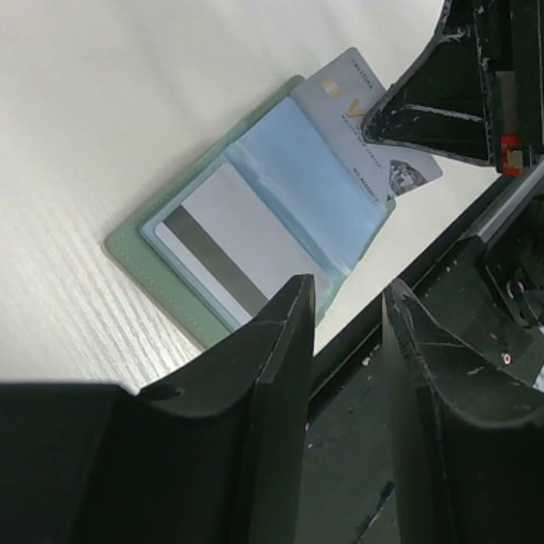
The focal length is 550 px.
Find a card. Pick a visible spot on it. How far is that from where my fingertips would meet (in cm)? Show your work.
Where the fingertips would meet: pixel (345, 293), depth: about 14.9 cm
Card: pixel (339, 95), depth: about 31.4 cm
Ahead = object depth - fingertip depth = 31.4 - 14.9 = 16.5 cm
Right of the fingertips: about -0.2 cm
Down from the fingertips: about -9.2 cm
Total distance = sqrt(ahead^2 + right^2 + down^2) = sqrt(16.5^2 + (-0.2)^2 + (-9.2)^2) = 18.9 cm
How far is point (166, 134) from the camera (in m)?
0.26
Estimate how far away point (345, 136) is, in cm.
32.1
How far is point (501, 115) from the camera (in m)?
0.23
